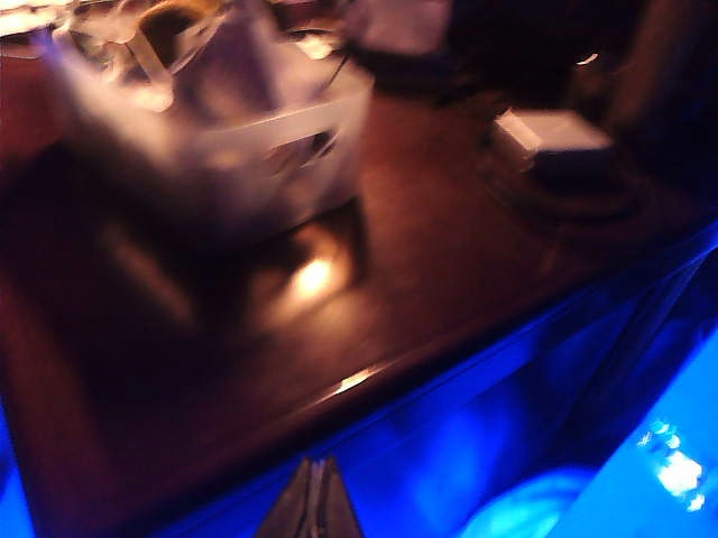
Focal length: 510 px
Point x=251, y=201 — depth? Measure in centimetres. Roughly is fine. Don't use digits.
thirty-one centimetres

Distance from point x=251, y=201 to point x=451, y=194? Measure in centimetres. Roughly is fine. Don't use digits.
eighteen centimetres

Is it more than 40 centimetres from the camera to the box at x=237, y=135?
no

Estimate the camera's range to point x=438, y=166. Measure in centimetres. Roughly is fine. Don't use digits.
forty-five centimetres

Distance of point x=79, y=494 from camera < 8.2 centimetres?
no

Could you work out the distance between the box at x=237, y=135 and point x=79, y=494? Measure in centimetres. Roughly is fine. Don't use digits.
nineteen centimetres

